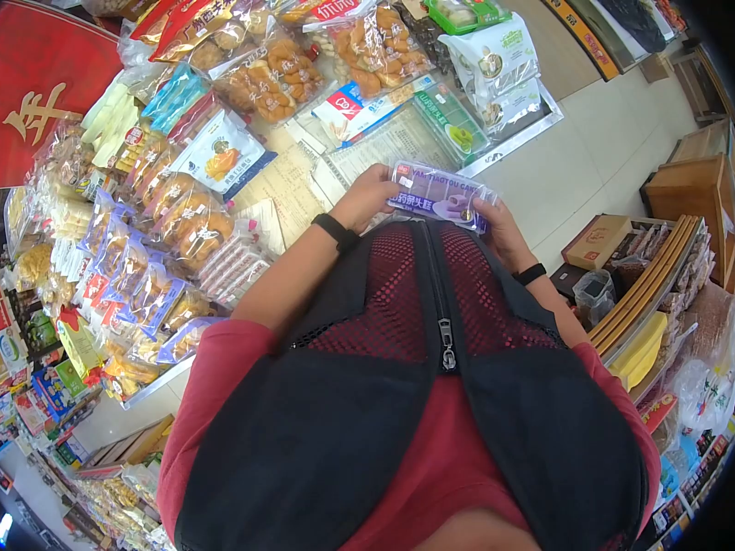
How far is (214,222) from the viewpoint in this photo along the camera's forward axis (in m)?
0.515

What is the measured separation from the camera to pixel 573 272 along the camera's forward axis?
1190 mm

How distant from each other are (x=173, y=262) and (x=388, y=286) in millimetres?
509

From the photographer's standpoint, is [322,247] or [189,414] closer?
[189,414]

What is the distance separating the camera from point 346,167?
537 millimetres

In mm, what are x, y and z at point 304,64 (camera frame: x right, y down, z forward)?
(-107, -401, 416)

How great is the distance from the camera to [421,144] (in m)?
0.521

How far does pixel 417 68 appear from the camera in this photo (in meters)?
0.399

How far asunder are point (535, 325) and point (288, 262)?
293 mm

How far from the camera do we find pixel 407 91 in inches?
17.72

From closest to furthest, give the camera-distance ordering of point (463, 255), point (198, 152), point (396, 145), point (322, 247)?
point (463, 255) < point (322, 247) < point (198, 152) < point (396, 145)

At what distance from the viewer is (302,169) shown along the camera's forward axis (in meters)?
0.538

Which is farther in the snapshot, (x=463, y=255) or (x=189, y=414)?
(x=463, y=255)

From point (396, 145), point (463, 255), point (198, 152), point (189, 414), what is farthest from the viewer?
point (396, 145)

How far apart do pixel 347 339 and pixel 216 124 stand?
0.448 meters

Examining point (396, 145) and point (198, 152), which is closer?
point (198, 152)

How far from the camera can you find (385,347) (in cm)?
20.2

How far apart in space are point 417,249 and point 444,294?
0.069 metres

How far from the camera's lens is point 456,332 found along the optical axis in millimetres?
202

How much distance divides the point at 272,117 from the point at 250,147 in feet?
0.255

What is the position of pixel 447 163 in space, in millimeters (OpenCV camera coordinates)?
(166, -226, 528)

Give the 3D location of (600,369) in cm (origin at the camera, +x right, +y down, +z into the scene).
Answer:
(28.4, 11.2, 23.9)

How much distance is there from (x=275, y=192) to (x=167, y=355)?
0.438 metres
